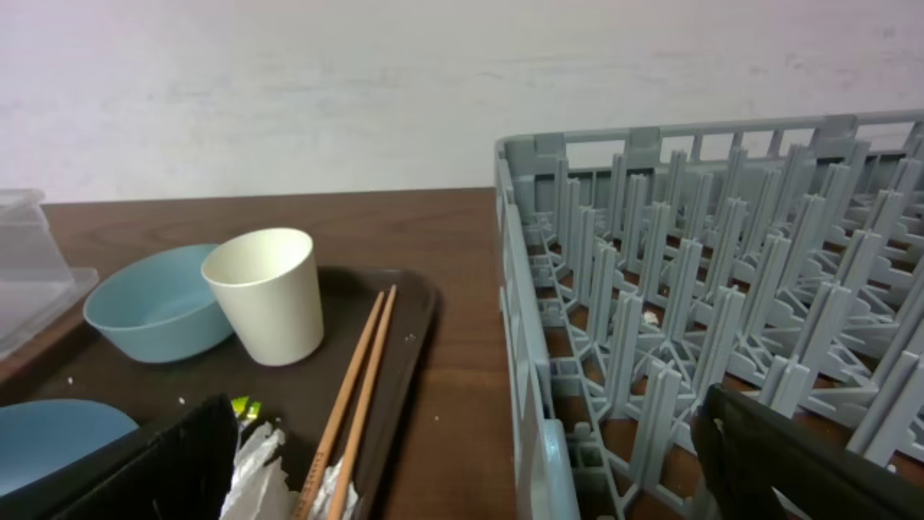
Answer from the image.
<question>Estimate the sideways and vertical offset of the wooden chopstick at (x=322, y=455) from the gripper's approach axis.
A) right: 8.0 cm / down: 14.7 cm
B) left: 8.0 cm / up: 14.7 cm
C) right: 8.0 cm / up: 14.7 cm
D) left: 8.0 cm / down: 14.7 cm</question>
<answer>D)</answer>
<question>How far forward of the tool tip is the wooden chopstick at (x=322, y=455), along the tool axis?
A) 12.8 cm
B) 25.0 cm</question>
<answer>A)</answer>
